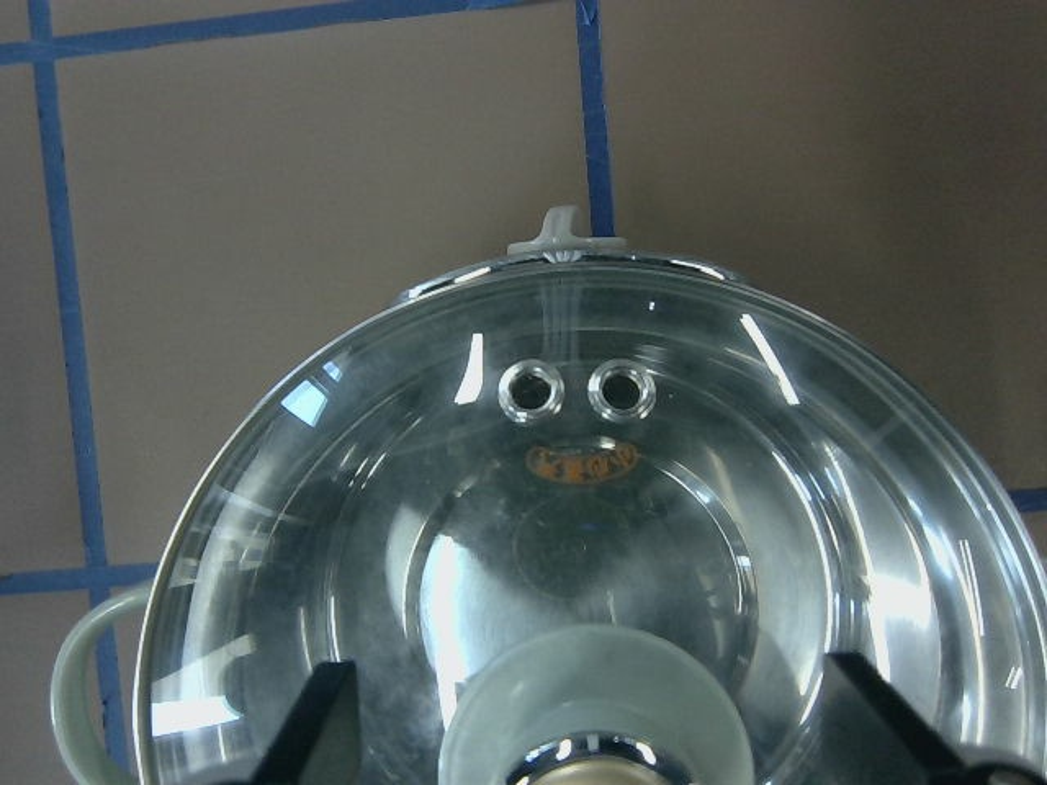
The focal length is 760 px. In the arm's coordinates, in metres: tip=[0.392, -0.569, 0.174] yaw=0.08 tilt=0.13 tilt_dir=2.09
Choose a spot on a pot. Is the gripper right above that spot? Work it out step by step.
Pot: at (594, 489)
Going straight down, the gripper lands at: (584, 661)
Offset right in the picture ≈ 0.005 m
Offset up in the picture ≈ 0.028 m
Picture right, in the arm's axes = (cos(yaw), sin(yaw)) = (cos(0.08), sin(0.08)) = (0.997, 0.080)
Picture up, in the arm's axes = (-sin(yaw), cos(yaw)) = (-0.080, 0.997)
Move = offset right · picture right + offset up · picture up = 0.005 · (0.997, 0.080) + 0.028 · (-0.080, 0.997) = (0.003, 0.028) m
New position = tip + move = (0.392, -0.569) + (0.003, 0.028) = (0.395, -0.541) m
Distance to move = √(0.003² + 0.028²) = 0.028 m
Lined up (within 0.02 m)? 0.028 ≥ 0.02, so no
